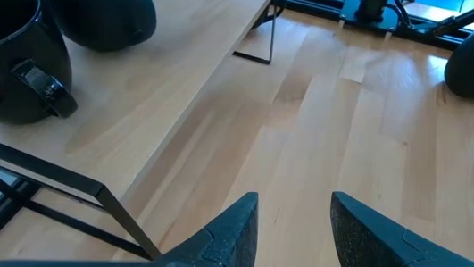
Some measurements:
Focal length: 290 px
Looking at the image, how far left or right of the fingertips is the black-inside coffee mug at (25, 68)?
Measured sideways from the fingers, the position of the black-inside coffee mug at (25, 68) is 195 mm to the left.

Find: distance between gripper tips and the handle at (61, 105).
The distance from the fingertips to the handle at (61, 105) is 226 mm.

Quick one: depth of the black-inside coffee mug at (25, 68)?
The camera sees the black-inside coffee mug at (25, 68) at a depth of 218 mm.

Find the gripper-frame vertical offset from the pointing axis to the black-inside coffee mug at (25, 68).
Looking through the wrist camera, the vertical separation between the gripper's forward line and the black-inside coffee mug at (25, 68) is 41 mm up.

